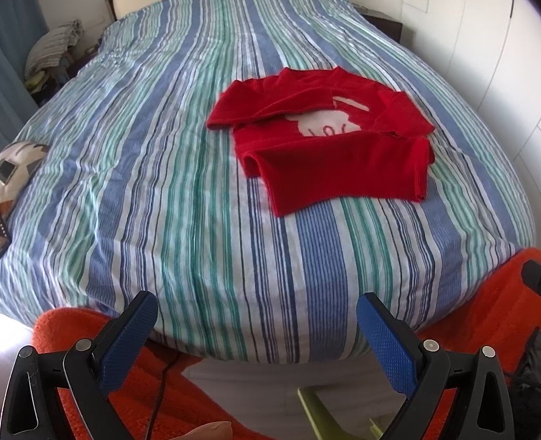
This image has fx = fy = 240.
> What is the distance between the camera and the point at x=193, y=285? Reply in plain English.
In camera coordinates, the point at x=193, y=285 has a depth of 0.280 m.
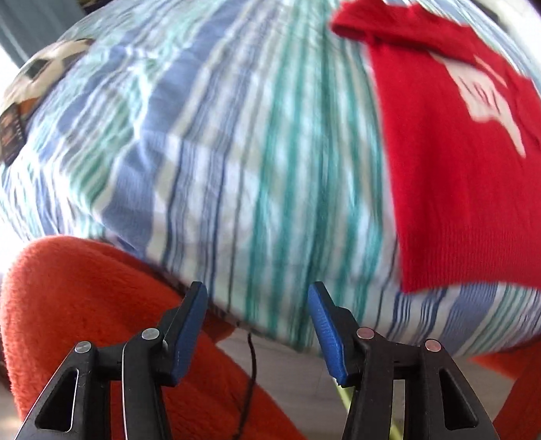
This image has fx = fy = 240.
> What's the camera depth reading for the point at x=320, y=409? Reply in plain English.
In this image, the depth of the point at x=320, y=409 is roughly 0.493 m.
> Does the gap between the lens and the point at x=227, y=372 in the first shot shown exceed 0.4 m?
Yes.
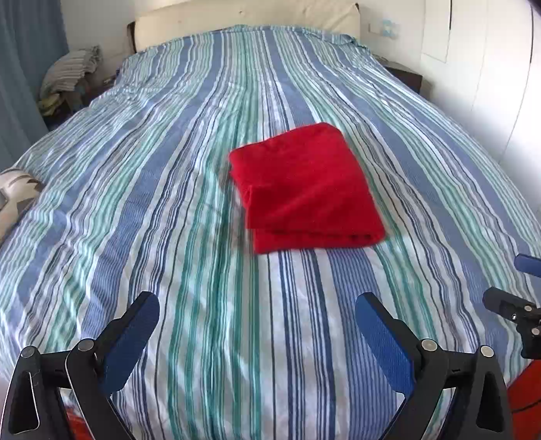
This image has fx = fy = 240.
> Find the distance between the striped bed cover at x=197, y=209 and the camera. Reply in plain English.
Measured from the camera, the striped bed cover at x=197, y=209 is 0.343 m away.
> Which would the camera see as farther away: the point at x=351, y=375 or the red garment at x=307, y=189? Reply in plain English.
Of the point at x=351, y=375 and the red garment at x=307, y=189, the more remote from the camera is the red garment at x=307, y=189.
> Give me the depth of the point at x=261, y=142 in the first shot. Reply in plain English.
The distance between the lens and the point at x=261, y=142 in the first shot is 0.375 m.
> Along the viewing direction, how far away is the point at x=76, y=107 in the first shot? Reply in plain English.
The depth of the point at x=76, y=107 in the first shot is 0.577 m.
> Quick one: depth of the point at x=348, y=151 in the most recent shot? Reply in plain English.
In camera coordinates, the point at x=348, y=151 in the most recent shot has a depth of 0.371 m.
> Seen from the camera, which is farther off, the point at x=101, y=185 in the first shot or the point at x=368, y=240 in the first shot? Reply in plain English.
Of the point at x=101, y=185 in the first shot and the point at x=368, y=240 in the first shot, the more distant from the viewpoint is the point at x=101, y=185 in the first shot.
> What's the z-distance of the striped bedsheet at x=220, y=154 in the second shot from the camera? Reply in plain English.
The image puts the striped bedsheet at x=220, y=154 in the second shot at a depth of 0.173 m.
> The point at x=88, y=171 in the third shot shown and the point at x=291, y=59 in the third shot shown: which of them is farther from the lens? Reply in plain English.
Of the point at x=88, y=171 in the third shot shown and the point at x=291, y=59 in the third shot shown, the one sitting further away is the point at x=291, y=59 in the third shot shown.
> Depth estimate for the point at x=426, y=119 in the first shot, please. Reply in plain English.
The distance from the camera to the point at x=426, y=119 in the first shot is 0.414 m.
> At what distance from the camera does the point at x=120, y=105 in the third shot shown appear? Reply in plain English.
The depth of the point at x=120, y=105 in the third shot shown is 0.815 m.
